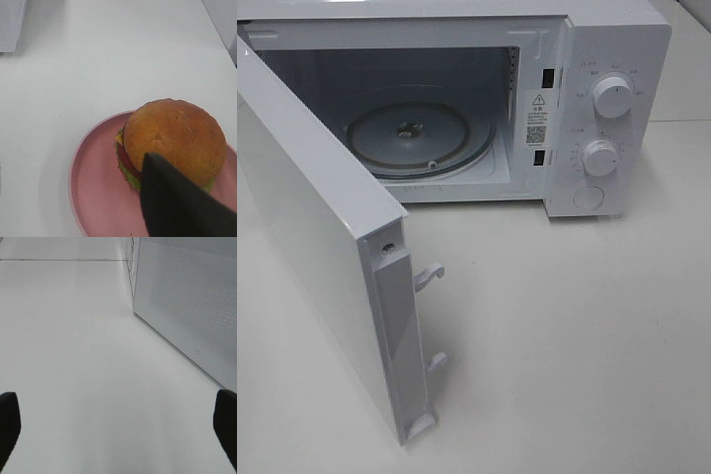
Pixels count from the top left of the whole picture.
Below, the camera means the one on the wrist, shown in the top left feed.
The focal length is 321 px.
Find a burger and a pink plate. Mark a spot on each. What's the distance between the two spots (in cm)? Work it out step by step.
Burger: at (173, 141), depth ≈ 29.0 cm
Pink plate: at (96, 201), depth ≈ 33.9 cm
Offset across the image ≈ 9.7 cm
Depth offset = 33.9 - 29.0 = 4.9 cm
Total distance = √(offset across the image² + depth offset²) = √(9.7² + 4.9²) = 10.9 cm
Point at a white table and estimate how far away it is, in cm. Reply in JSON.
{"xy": [80, 70], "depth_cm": 49.7}
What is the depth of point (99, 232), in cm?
31.6
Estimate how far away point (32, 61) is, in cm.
51.4
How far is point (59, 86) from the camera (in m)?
0.473
